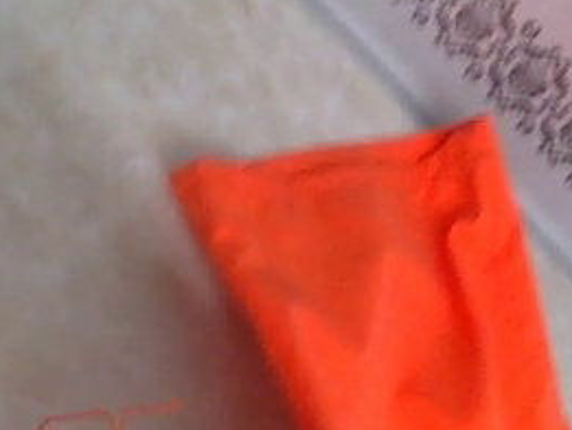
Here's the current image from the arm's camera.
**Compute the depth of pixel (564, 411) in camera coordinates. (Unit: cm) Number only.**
63.6

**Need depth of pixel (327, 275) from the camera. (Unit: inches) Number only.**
20.8

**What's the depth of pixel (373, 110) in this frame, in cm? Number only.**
65.7

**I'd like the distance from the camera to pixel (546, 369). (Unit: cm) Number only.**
59.9

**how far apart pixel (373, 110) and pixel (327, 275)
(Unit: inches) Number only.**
6.9

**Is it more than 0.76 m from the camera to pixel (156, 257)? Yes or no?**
no

